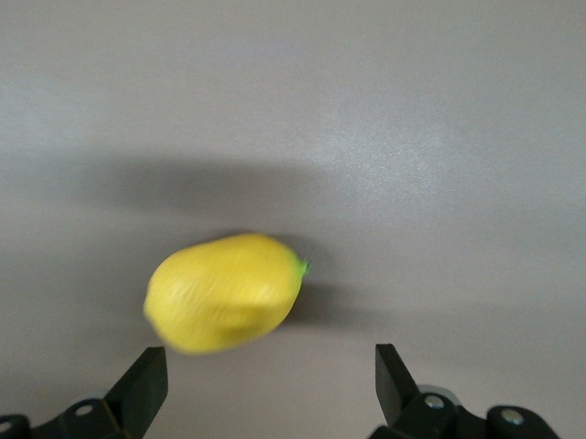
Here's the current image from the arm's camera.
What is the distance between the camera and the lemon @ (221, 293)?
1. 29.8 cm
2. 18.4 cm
2
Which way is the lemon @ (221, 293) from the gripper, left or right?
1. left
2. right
1
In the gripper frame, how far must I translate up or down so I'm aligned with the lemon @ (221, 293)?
Up by 2.0 cm.
